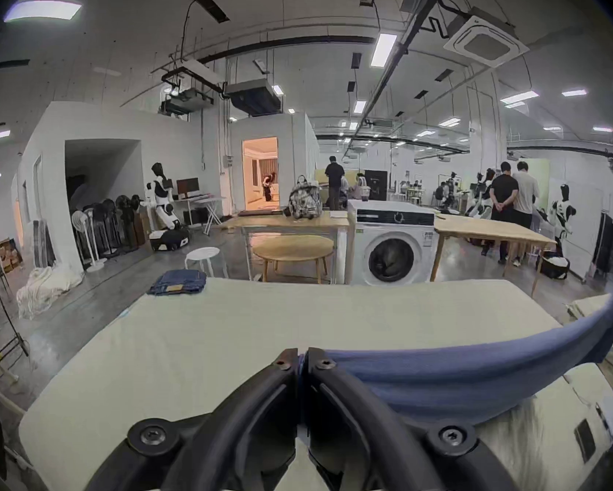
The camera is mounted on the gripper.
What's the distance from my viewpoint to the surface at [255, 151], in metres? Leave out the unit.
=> 6.53
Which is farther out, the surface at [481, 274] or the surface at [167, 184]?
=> surface at [167, 184]
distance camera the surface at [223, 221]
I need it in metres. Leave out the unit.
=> 5.34
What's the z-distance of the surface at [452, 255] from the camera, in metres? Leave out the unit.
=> 2.95
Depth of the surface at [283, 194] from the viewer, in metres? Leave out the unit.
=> 6.28
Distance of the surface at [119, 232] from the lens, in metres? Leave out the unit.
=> 3.44
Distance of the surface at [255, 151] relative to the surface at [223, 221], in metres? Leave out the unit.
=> 2.85
